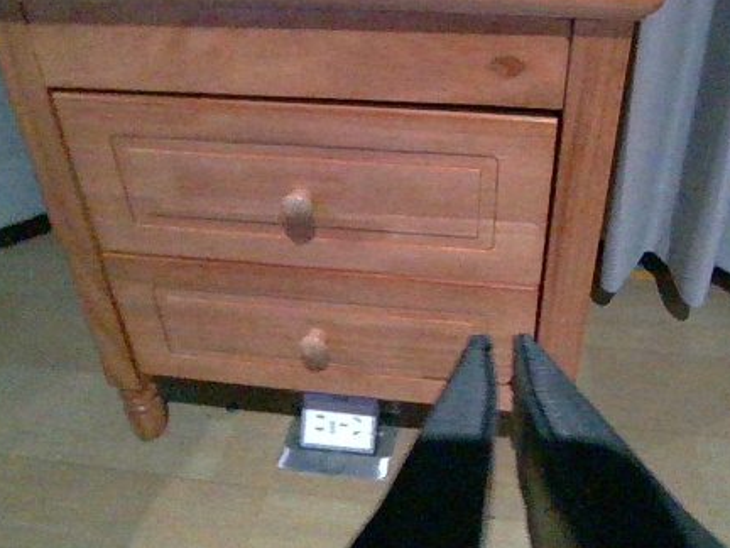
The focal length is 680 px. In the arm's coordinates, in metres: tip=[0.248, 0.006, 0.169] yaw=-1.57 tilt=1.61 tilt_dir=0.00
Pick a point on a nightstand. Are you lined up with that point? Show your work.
Nightstand: at (610, 132)
Spot straight below the gripper: below the picture
Gap right in the picture ≈ 0.106 m
Gap up in the picture ≈ 0.364 m
Picture right, in the arm's axes = (cos(yaw), sin(yaw)) = (cos(-1.57), sin(-1.57)) = (0.001, -1.000)
Picture up, in the arm's axes = (-sin(yaw), cos(yaw)) = (1.000, 0.001)
Move = gap right × picture right + gap up × picture up = 0.106 × (0.001, -1.000) + 0.364 × (1.000, 0.001) = (0.364, -0.106) m
New position = tip + move = (0.248, 0.006) + (0.364, -0.106) = (0.612, -0.100) m
Length of the move = √(0.364² + (-0.106)²) = 0.379 m
Lined up (within 0.02 m)? 0.379 ≥ 0.02, so no
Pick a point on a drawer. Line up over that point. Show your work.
Drawer: at (303, 188)
Spot straight below the gripper: below the picture
Gap right in the picture ≈ -0.123 m
Gap up in the picture ≈ 0.400 m
Picture right, in the arm's axes = (cos(yaw), sin(yaw)) = (cos(-1.57), sin(-1.57)) = (0.001, -1.000)
Picture up, in the arm's axes = (-sin(yaw), cos(yaw)) = (1.000, 0.001)
Move = gap right × picture right + gap up × picture up = -0.123 × (0.001, -1.000) + 0.400 × (1.000, 0.001) = (0.400, 0.123) m
New position = tip + move = (0.248, 0.006) + (0.400, 0.123) = (0.648, 0.129) m
Length of the move = √(0.400² + 0.123²) = 0.418 m
Lined up already (within 0.02 m)? 0.418 ≥ 0.02, so no
